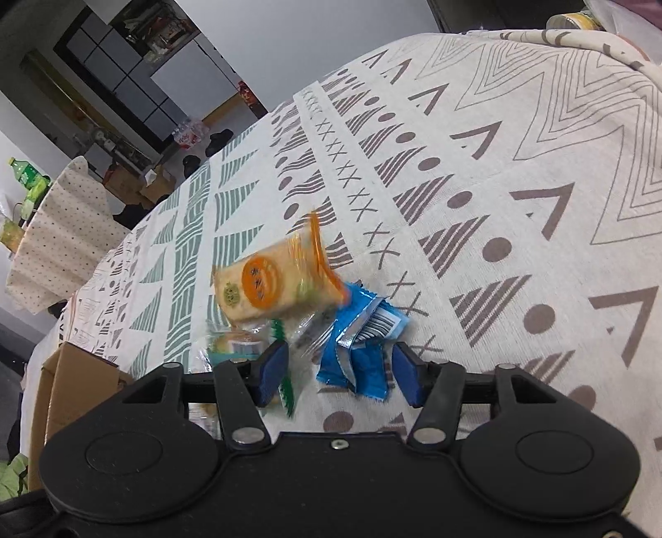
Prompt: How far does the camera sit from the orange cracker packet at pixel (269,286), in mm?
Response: That's 170 mm.

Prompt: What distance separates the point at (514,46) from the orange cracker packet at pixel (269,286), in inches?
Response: The distance is about 11.8 in.

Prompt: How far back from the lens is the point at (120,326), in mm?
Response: It's about 374 mm away.

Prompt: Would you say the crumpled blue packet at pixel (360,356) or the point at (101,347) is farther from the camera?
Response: the point at (101,347)

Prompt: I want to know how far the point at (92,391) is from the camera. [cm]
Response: About 22.1 cm from the camera.

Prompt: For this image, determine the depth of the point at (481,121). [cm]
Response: The camera is 20.7 cm from the point at (481,121).

